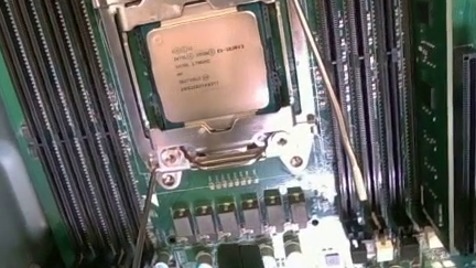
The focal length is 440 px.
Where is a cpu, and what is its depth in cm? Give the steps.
Pixel: (209, 65)
Endpoints: (153, 76), (264, 55)
Span in pixels = sqrt((264 - 153)**2 + (76 - 55)**2) = 113 px
True span ~ 4.3 cm
Distance = focal length * true span / span in pixels = 440 * 4.3 / 113 = 16.7 cm
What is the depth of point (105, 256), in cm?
20.2
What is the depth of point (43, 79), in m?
0.18
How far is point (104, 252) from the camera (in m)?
0.20
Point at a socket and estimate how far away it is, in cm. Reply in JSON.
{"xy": [136, 70], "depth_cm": 17.5}
